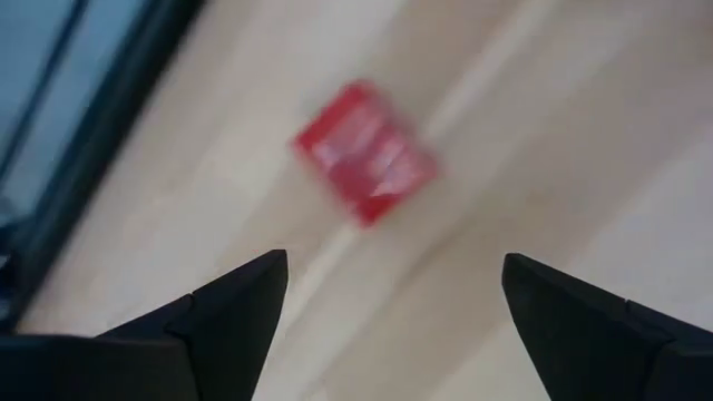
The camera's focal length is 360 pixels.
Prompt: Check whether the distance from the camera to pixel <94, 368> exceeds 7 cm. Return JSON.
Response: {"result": false}

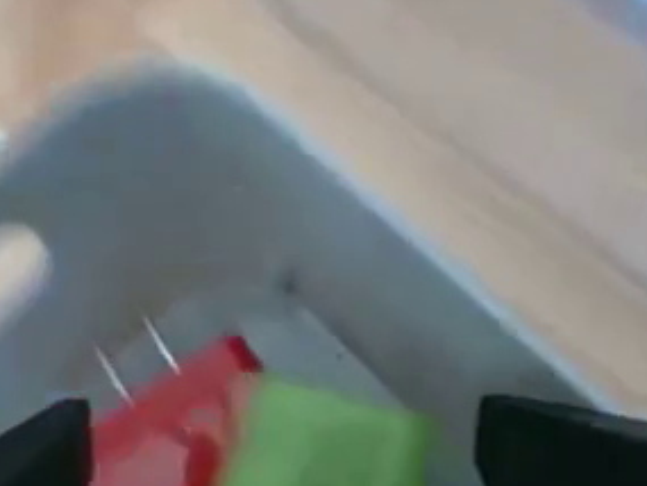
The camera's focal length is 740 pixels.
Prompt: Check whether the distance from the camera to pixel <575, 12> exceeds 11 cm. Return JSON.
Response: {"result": true}

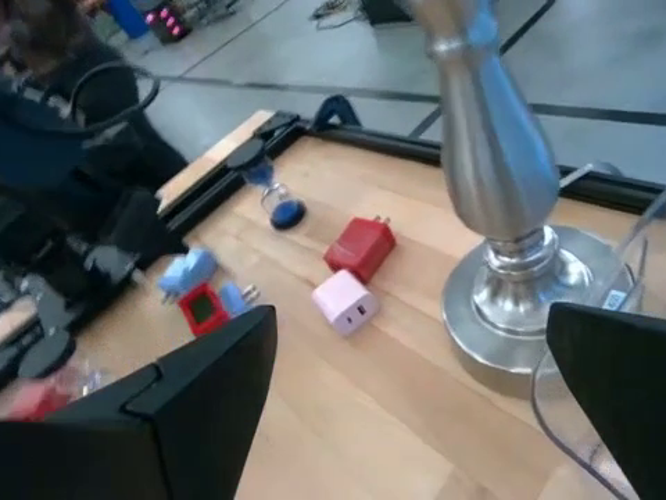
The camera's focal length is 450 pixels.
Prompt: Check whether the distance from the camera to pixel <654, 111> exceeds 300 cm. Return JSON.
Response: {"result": false}

